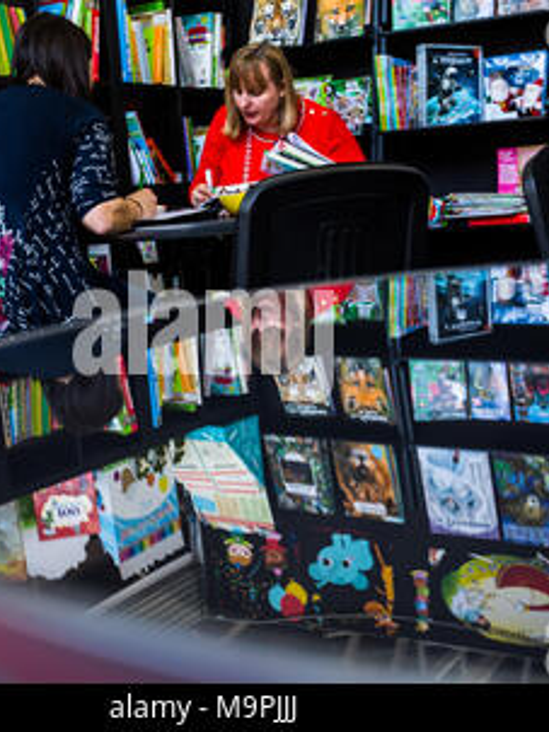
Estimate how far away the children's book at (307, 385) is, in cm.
65.3
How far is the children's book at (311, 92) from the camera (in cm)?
454.3
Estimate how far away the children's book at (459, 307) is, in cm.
95.7
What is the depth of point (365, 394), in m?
0.639
